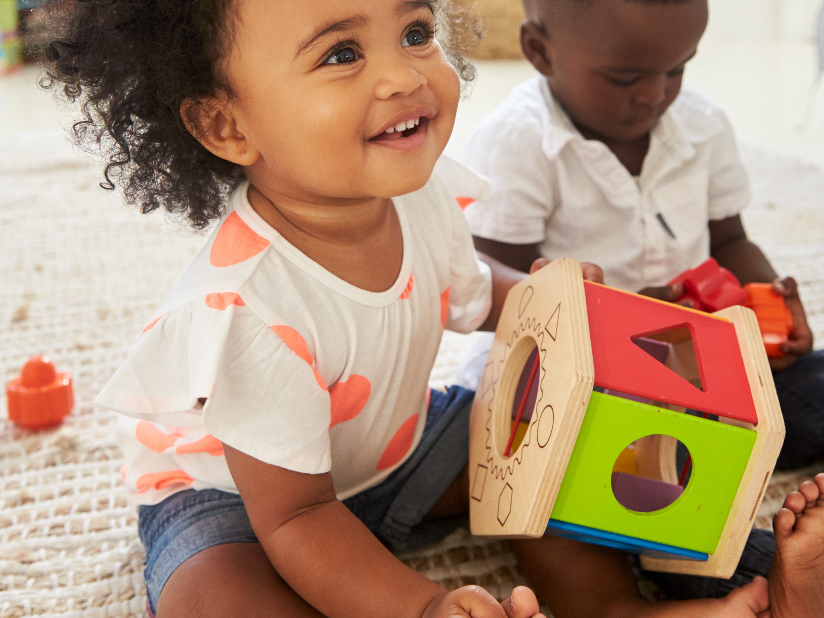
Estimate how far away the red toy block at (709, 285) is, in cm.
77.5
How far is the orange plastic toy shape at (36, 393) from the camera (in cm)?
83.0
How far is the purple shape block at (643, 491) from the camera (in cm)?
64.3
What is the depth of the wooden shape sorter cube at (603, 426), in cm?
53.8
